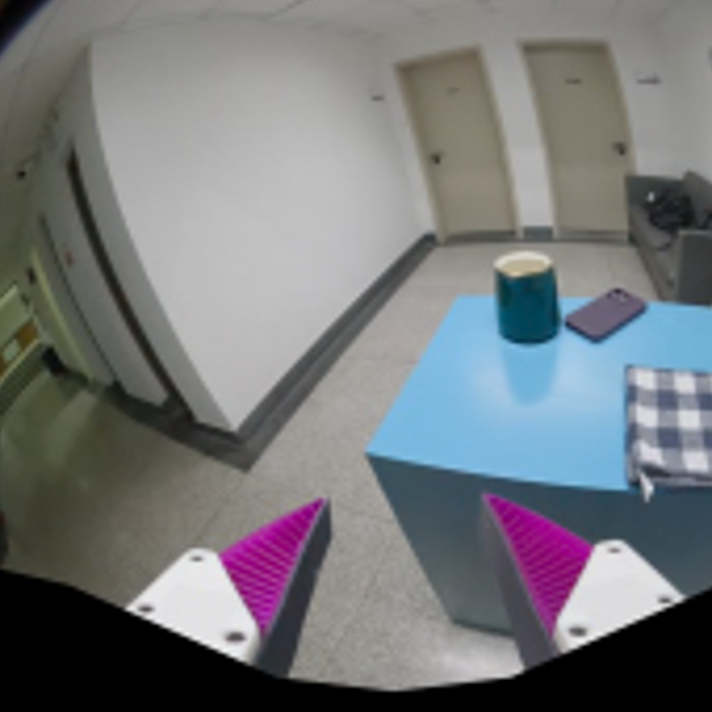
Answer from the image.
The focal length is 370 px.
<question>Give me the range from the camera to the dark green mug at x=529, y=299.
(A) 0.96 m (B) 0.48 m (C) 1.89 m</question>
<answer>(B) 0.48 m</answer>
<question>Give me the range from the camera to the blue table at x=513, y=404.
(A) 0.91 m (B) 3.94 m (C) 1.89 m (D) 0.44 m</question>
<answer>(D) 0.44 m</answer>
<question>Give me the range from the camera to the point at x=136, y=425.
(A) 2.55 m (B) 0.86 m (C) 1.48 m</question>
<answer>(A) 2.55 m</answer>
